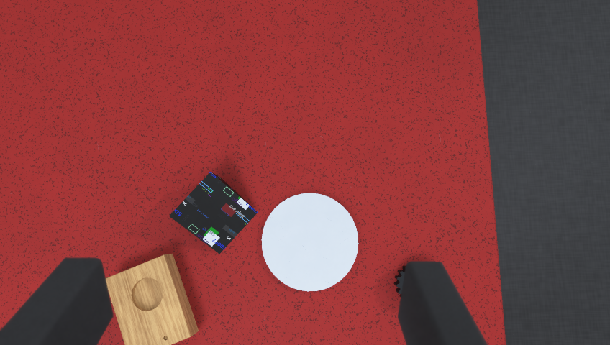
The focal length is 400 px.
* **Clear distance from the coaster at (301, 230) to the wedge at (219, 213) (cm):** 1.3
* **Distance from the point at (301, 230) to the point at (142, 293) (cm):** 17.4
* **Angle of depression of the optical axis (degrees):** 81
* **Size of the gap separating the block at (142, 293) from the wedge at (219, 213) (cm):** 3.4
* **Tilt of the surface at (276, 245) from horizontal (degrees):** 0
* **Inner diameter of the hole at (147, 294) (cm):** 3.2
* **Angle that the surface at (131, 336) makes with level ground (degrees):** 0
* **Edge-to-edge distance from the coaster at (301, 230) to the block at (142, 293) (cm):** 9.1
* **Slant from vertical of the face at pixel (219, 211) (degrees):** 59
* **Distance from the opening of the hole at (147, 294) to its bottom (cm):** 0.6
